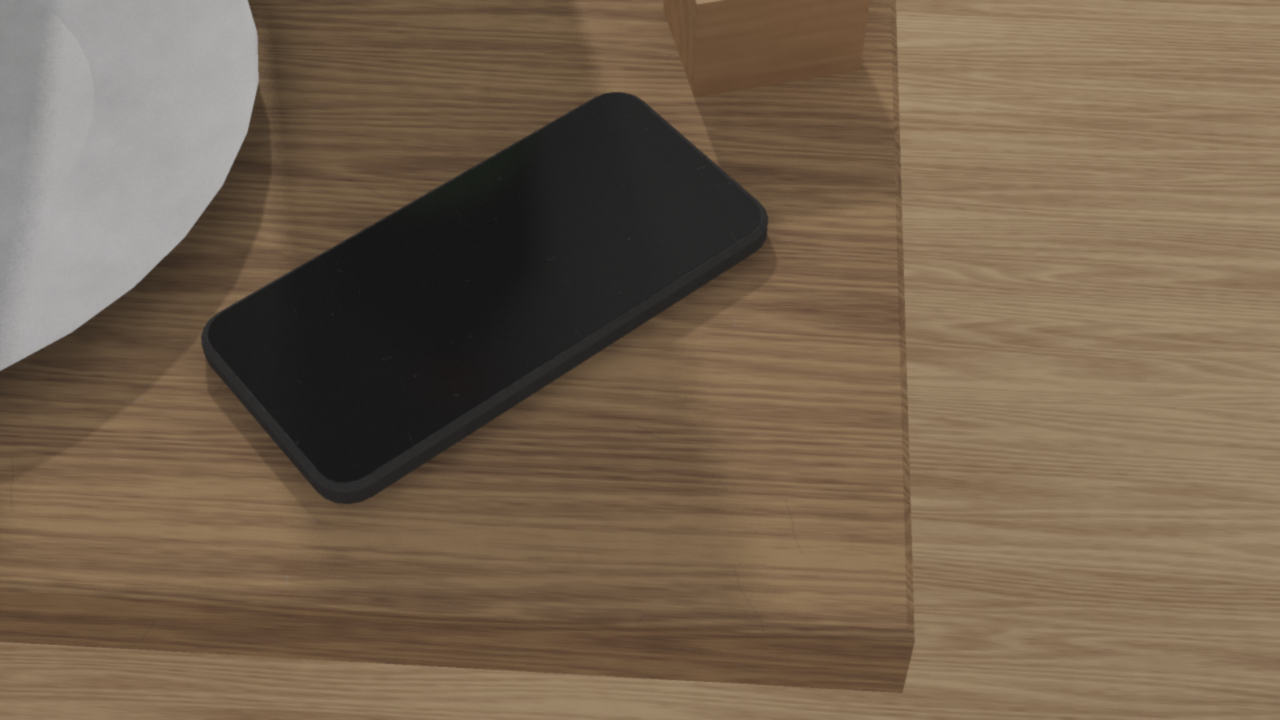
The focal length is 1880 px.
From where the camera stands, is the phone at [480, 294] or the surface at [926, 412] closer? Answer in a sentence.
The phone at [480, 294] is nearer.
For this image, determine the depth of the surface at [330, 361]. A rough figure will do. Tell me briefly.
Around 477 mm.
How much distance separates the camera from the surface at [318, 340]? A rough figure will do. Tell me briefly.
About 481 mm from the camera.
